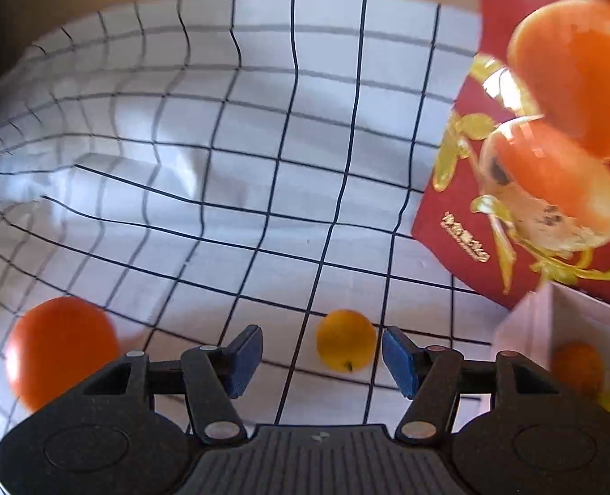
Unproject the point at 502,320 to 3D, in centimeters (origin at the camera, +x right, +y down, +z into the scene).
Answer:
(13.8, 5.1, 20.0)

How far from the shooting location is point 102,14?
208 mm

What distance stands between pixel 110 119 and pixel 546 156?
0.991 ft

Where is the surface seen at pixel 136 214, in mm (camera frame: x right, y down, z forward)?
(-134, -27, 240)

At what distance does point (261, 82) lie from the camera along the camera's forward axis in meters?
0.233

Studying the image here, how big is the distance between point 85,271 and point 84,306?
0.309ft

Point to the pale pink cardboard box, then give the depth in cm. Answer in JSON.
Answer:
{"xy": [527, 324], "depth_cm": 14.6}

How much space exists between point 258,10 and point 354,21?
69 millimetres

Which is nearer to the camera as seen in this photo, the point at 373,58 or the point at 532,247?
the point at 532,247

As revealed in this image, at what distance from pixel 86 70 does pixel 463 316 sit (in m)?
0.390

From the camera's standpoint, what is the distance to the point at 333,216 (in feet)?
0.787

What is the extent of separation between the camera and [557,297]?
0.141 metres

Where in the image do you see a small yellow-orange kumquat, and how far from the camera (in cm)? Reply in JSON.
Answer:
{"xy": [346, 339], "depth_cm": 17.0}

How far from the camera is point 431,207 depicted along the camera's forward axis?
21.5 cm

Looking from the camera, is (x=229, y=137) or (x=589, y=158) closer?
(x=589, y=158)

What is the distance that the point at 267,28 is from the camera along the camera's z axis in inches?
7.95

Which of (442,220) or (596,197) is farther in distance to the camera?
(442,220)

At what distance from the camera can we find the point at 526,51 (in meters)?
0.108

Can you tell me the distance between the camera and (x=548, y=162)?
0.415 ft
